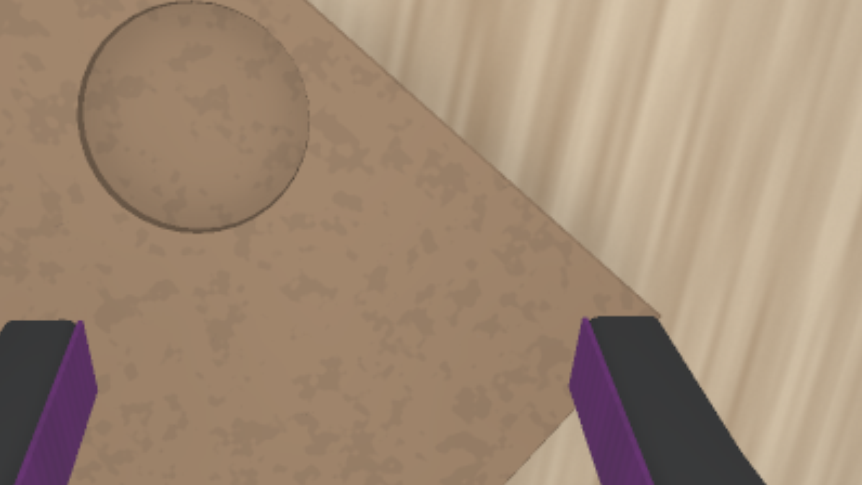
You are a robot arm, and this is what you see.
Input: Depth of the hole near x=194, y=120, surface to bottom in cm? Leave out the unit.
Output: 0.4
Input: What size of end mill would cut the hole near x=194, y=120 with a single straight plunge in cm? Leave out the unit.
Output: 3.6
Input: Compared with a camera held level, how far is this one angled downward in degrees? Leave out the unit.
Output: 75
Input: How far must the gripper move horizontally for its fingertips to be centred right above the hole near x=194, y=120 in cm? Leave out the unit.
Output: 3.6
